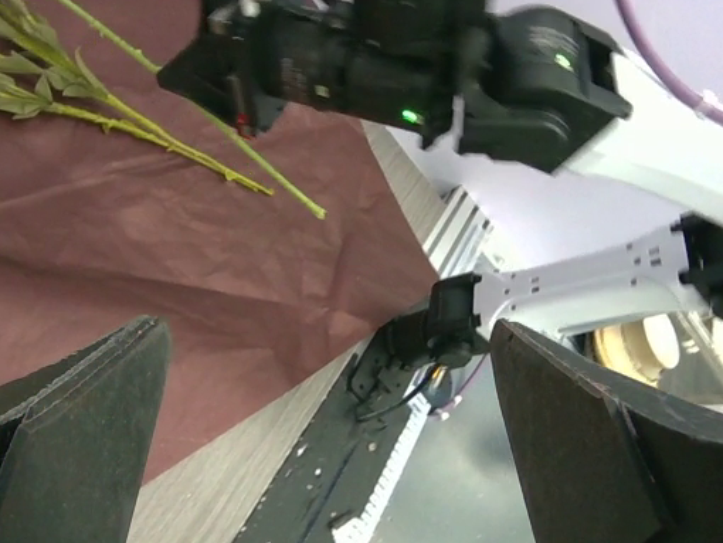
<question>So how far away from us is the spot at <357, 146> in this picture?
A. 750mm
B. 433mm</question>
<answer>A</answer>
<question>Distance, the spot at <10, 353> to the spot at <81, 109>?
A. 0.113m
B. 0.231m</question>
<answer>B</answer>
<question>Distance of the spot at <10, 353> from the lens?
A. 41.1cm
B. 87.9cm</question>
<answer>A</answer>
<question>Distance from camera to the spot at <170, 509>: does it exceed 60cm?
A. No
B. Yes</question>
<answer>A</answer>
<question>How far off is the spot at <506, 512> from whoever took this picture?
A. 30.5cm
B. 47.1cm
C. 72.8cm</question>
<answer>C</answer>
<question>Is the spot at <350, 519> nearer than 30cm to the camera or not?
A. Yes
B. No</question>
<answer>B</answer>
